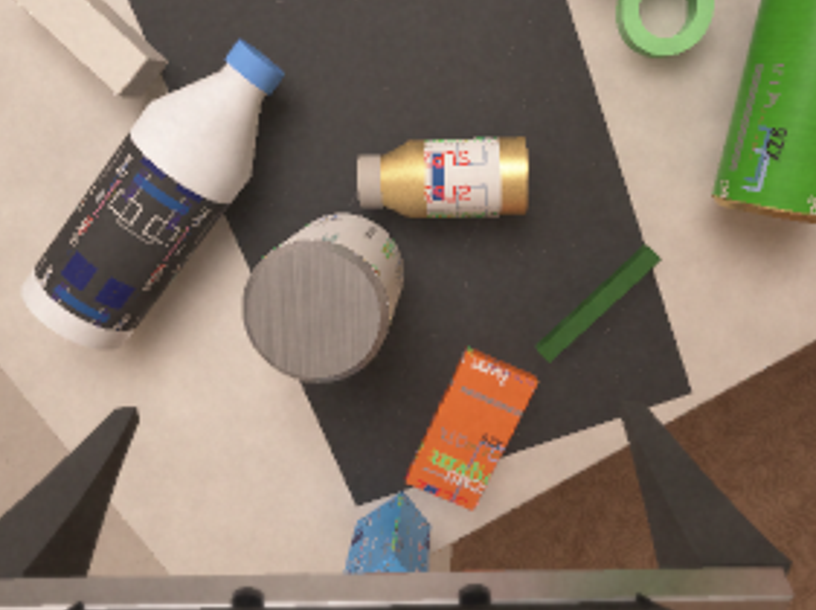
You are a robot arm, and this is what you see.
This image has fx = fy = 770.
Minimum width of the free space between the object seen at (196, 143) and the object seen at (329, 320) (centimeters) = 4.0 centimeters
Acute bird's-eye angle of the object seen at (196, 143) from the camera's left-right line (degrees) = 51 deg
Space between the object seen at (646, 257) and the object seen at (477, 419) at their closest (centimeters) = 1.5 centimeters
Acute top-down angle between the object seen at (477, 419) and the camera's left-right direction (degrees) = 67 deg
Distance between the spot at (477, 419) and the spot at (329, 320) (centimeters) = 15.4 centimeters
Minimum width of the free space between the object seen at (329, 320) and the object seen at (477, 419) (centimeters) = 5.4 centimeters
